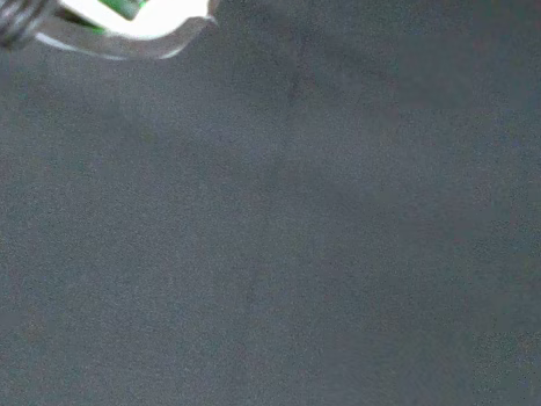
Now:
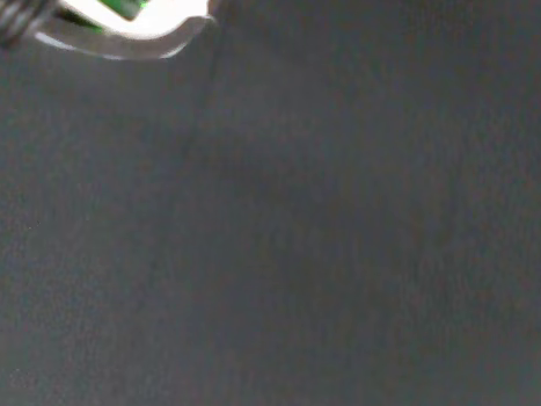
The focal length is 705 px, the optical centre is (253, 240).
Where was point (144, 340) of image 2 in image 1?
[230, 382]
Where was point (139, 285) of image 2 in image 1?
[220, 325]
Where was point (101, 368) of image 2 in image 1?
out of view
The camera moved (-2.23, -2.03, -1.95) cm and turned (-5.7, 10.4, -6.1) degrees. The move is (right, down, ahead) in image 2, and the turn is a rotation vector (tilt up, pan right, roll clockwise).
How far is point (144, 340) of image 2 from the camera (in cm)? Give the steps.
Match in image 1: (230, 382)
Lens distortion: small
With the camera's turn undone = (230, 382) rotated by (5.7, -10.4, 6.1) degrees = (90, 303)
Parallax in x = 90 − 144 = -54 px
Pixels from centre = 90 − 253 = -163 px
Depth = (focal length × move right − pixels from centre × move ahead) ÷ parallax = (705 × (-2.23) − (-163) × (-1.95)) ÷ (-54) = (-1572.15 − 317.85) ÷ (-54) = -1890 ÷ (-54) = 35.0 cm
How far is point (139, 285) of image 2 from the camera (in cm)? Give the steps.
Match in image 1: (220, 325)
Lens distortion: small
With the camera's turn undone = (220, 325) rotated by (5.7, -10.4, 6.1) degrees = (85, 245)
Parallax in x = 85 − 139 = -54 px
Pixels from centre = 85 − 253 = -168 px
Depth = (focal length × move right − pixels from centre × move ahead) ÷ parallax = (705 × (-2.23) − (-168) × (-1.95)) ÷ (-54) = (-1572.15 − 327.6) ÷ (-54) = -1899.75 ÷ (-54) = 35.2 cm
